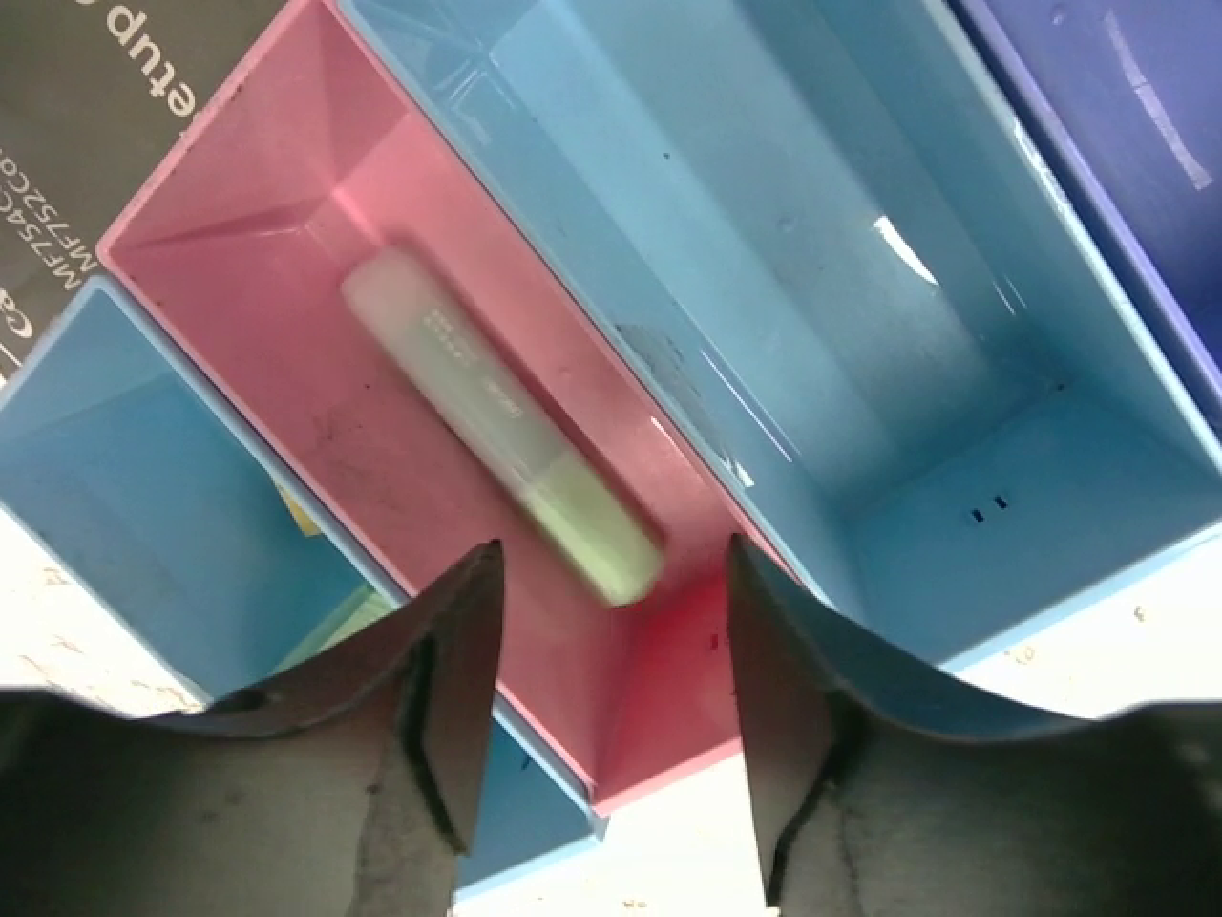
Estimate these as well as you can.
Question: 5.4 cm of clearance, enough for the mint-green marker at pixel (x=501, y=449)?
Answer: yep

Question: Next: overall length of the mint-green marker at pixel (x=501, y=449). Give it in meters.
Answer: I'd guess 0.120 m.

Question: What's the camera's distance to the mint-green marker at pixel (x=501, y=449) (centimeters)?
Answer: Somewhere near 20.9 cm.

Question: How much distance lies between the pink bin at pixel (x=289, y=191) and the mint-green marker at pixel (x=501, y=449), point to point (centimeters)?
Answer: I get 8.4 cm.

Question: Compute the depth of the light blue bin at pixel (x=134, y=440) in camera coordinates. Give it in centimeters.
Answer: Its depth is about 21.2 cm.

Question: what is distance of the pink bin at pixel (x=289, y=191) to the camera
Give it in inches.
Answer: Looks like 7.4 in.

